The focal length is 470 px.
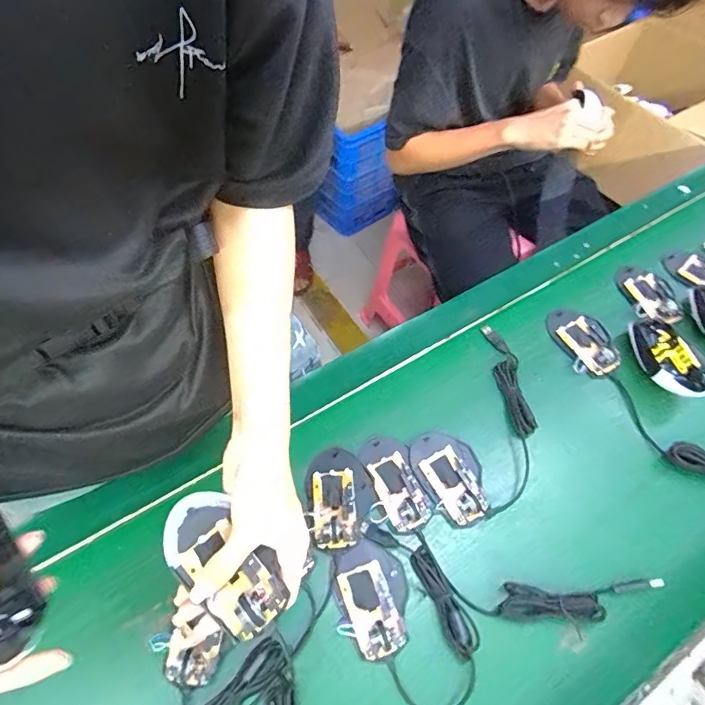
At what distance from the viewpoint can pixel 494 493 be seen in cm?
52.9

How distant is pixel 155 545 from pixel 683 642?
1.793ft

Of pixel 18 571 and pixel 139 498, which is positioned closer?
pixel 18 571

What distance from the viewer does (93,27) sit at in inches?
7.67

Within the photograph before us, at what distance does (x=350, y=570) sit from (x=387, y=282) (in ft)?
3.118

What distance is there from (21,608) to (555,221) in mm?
1079

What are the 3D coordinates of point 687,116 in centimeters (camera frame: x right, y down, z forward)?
(84.9, -59.9, 119.4)

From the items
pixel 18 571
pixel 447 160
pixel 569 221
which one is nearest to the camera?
pixel 18 571

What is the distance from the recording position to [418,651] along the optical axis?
0.455m

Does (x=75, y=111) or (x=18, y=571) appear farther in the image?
(x=18, y=571)

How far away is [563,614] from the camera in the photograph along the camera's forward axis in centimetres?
45.2

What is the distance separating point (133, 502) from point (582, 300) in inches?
25.03

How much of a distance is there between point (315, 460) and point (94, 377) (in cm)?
26.7

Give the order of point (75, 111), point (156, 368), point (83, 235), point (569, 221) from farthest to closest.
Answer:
point (569, 221) → point (156, 368) → point (83, 235) → point (75, 111)

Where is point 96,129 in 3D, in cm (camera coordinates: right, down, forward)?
(-12.7, -11.1, 23.3)

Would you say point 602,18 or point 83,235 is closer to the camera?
point 83,235

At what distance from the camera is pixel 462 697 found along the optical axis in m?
0.429

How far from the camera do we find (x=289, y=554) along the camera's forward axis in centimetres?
36.3

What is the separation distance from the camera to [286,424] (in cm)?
37.9

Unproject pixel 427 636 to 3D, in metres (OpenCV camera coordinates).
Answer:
(0.074, 0.277, 0.459)

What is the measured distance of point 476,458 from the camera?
54.6 cm

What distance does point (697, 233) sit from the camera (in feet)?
2.435

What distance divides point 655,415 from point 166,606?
0.591 meters
